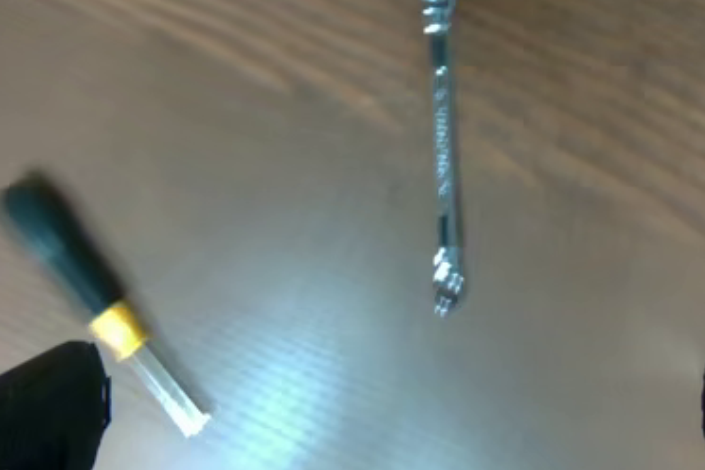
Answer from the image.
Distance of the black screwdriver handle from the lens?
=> 28.8 cm.
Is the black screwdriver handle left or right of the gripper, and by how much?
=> It's 17.5 cm left.
